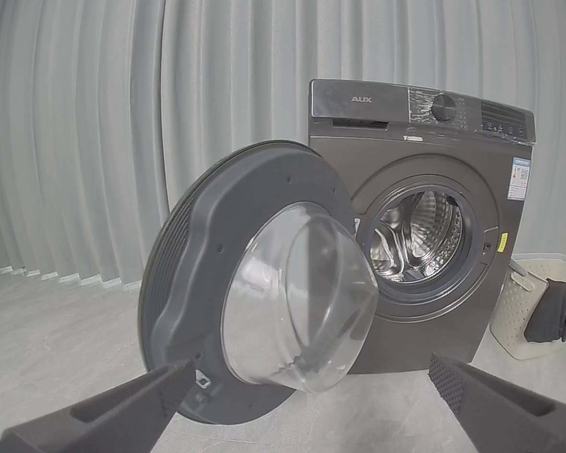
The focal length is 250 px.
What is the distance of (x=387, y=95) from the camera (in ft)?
1.549

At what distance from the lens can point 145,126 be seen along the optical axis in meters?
1.025

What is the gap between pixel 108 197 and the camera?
113.4 cm

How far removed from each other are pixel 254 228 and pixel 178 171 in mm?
939

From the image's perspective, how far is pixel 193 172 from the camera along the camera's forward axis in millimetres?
1117

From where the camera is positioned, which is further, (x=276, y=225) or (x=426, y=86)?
(x=426, y=86)

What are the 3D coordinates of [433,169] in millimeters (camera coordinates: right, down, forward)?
(345, -136, 511)

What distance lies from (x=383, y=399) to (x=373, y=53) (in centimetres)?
130.7

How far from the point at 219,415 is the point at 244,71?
3.651ft

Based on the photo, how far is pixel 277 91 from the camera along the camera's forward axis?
0.984 meters

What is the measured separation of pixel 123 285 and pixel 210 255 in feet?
4.462

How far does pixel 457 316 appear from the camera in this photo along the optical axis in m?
0.607

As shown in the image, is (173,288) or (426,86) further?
(426,86)

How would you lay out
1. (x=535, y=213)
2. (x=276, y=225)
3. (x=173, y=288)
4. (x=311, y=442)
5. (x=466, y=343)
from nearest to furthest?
(x=173, y=288) < (x=276, y=225) < (x=311, y=442) < (x=466, y=343) < (x=535, y=213)

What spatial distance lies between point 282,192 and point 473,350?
853mm

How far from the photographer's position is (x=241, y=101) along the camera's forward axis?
38.99 inches

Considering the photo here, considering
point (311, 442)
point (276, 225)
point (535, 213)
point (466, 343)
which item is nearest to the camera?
point (276, 225)

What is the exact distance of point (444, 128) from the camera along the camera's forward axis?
0.468m

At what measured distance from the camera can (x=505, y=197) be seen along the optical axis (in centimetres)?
49.3

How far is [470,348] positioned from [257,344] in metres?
0.792

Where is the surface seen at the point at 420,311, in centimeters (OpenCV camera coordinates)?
(38.5, 24.0, 61.7)

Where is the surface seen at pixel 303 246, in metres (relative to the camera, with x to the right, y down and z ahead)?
(0.026, 0.025, 0.311)

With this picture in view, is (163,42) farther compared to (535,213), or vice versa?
(535,213)
